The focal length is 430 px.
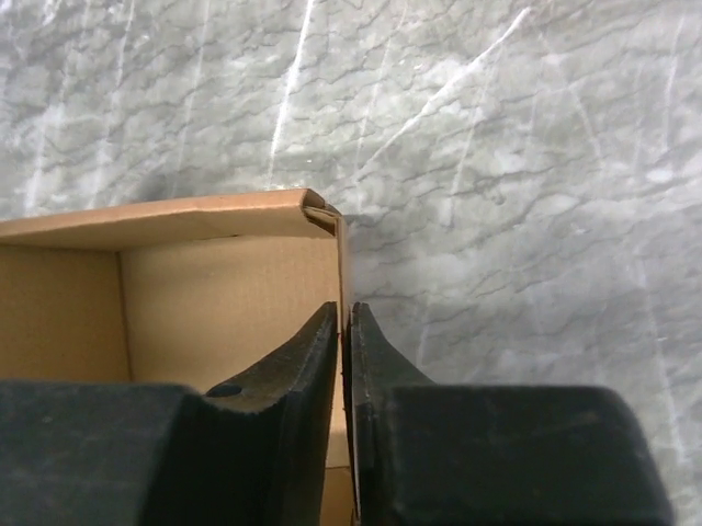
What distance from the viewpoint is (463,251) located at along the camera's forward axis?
0.17m

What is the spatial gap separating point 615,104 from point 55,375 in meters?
0.23

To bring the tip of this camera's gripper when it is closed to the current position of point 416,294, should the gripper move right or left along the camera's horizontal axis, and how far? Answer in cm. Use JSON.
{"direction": "right", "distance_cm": 2.8}

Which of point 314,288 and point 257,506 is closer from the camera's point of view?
point 257,506

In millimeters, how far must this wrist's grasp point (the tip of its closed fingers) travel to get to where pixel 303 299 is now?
32

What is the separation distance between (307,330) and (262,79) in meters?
0.11

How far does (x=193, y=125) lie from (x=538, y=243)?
0.15 m

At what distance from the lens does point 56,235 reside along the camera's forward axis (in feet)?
0.45

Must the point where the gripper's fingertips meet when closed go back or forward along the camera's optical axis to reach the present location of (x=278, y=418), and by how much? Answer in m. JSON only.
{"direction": "back", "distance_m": 0.089}

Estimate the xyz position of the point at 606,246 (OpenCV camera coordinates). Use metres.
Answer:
(0.096, -0.006, 0.166)

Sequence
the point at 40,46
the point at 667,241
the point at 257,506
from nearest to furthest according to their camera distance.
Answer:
the point at 257,506
the point at 667,241
the point at 40,46

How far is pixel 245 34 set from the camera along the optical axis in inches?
6.91

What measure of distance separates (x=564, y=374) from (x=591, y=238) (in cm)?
5.5

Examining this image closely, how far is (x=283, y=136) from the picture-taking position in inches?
6.93

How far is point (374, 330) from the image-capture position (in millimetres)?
116

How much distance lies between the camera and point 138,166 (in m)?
0.18

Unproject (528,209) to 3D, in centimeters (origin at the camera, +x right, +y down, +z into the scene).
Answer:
(6.6, -2.0, 16.8)

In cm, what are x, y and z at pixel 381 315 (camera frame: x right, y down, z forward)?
(0.9, 2.2, 17.6)

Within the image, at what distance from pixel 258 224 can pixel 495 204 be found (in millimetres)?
91

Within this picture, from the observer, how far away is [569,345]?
169mm

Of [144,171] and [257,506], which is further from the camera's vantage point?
[144,171]

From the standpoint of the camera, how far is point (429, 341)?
175 mm

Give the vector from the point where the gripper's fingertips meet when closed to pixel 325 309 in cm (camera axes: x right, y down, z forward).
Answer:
(-0.6, -0.3, -1.1)

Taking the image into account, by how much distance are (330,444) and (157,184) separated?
5.16 inches

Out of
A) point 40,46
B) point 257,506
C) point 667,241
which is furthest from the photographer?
point 40,46

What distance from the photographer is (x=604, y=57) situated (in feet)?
0.53
